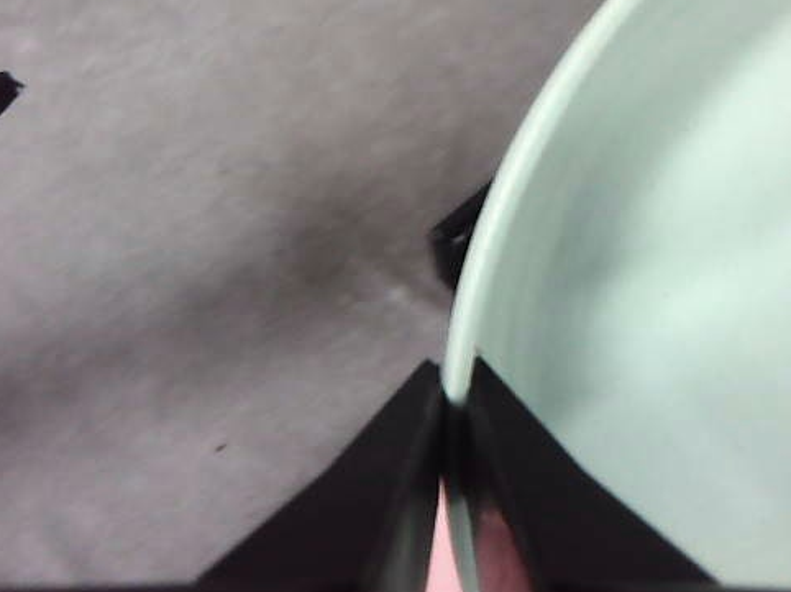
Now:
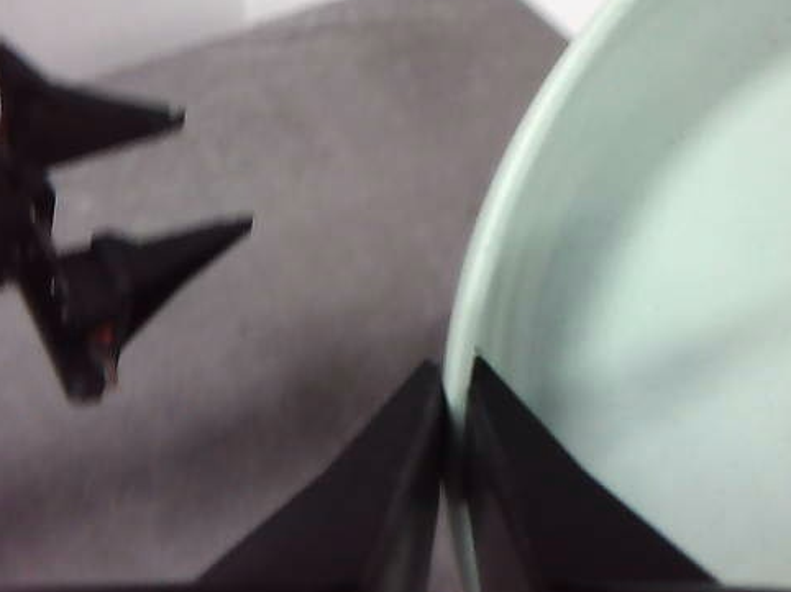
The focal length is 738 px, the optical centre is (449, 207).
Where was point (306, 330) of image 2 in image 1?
[298, 163]
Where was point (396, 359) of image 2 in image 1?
[411, 187]
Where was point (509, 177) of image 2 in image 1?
moved
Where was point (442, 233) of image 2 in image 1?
[462, 15]
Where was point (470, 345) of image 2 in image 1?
moved
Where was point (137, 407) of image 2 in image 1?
[113, 276]
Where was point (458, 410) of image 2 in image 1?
moved
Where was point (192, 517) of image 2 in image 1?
[188, 394]
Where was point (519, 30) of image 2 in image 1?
out of view
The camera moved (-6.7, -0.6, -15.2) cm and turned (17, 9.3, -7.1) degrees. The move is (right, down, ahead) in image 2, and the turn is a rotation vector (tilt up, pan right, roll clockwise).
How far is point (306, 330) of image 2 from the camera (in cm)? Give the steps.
In image 1: (298, 163)
Lens distortion: small
With the camera's turn undone = (298, 163) rotated by (-17, -9.3, 7.1) degrees = (155, 361)
Disparity in x = 155 - 306 = -151 px
Pixels from centre = 155 - 449 = -294 px
Depth = (focal length * move right - pixels from centre * move ahead) / disparity = (738 * (-6.7) - (-294) * (-15.2)) / (-151) = (-4944.6 - 4468.8) / (-151) = -9413.4 / (-151) = 62.3 cm
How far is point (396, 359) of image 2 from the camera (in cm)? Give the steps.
In image 1: (411, 187)
Lens distortion: small
With the camera's turn undone = (411, 187) rotated by (-17, -9.3, 7.1) degrees = (273, 400)
Disparity in x = 273 - 396 = -123 px
Pixels from centre = 273 - 449 = -176 px
Depth = (focal length * move right - pixels from centre * move ahead) / disparity = (738 * (-6.7) - (-176) * (-15.2)) / (-123) = (-4944.6 - 2675.2) / (-123) = -7619.8 / (-123) = 61.9 cm
